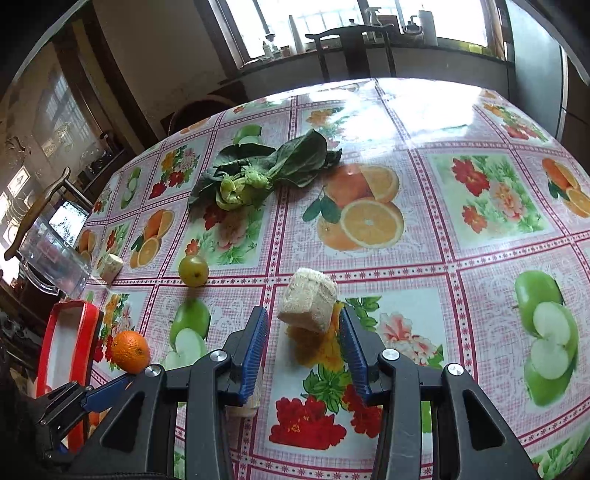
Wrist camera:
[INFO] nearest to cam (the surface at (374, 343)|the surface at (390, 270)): The surface at (374, 343).
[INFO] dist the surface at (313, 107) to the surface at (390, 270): 0.229m.
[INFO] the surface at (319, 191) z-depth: 0.181m.
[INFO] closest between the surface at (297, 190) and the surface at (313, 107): The surface at (297, 190).
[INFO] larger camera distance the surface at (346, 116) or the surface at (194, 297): The surface at (346, 116).
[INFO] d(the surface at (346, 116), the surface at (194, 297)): 0.239m.
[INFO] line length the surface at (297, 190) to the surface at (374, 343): 0.143m.
